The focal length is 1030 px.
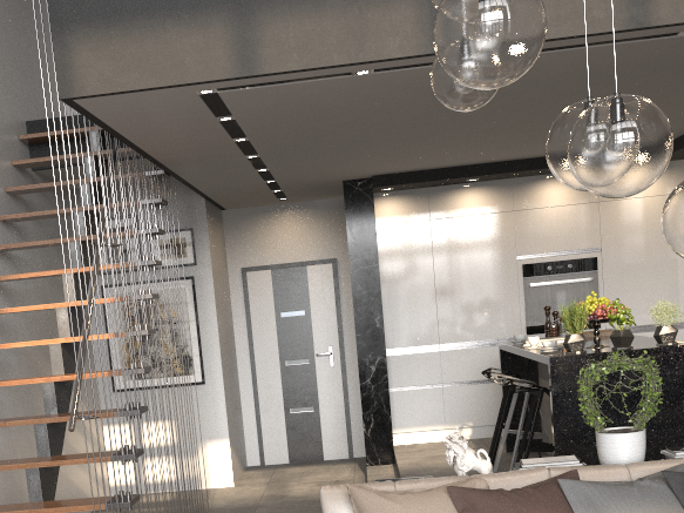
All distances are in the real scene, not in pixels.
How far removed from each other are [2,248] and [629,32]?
4227mm

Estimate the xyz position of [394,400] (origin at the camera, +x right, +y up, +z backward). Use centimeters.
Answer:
(49, -132, -947)

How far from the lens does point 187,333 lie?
938cm

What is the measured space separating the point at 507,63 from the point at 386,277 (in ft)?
23.9

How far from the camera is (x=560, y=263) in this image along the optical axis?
9.51m

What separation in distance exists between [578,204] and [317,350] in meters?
2.89

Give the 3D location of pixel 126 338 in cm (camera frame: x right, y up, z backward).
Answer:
(-199, -74, -939)

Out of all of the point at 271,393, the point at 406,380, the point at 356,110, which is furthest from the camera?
the point at 271,393

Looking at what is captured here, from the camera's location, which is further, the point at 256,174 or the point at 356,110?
the point at 256,174

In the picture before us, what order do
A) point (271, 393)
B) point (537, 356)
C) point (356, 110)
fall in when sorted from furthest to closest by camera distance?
point (271, 393) > point (537, 356) > point (356, 110)

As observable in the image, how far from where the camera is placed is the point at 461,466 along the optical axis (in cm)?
465

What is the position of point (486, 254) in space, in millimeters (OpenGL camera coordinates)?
(1289, 3, -9522)

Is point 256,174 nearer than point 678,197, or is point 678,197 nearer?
point 678,197

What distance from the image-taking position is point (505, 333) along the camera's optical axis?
948 centimetres

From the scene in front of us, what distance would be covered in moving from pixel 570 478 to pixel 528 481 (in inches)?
6.9

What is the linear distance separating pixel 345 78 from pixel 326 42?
1.02 ft

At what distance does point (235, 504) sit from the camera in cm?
844

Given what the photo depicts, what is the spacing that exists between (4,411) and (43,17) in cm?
389

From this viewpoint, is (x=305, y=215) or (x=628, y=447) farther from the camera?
(x=305, y=215)

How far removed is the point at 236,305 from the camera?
34.8ft

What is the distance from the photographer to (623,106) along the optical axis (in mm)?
2503

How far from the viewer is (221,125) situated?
19.5ft

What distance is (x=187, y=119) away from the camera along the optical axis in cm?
567
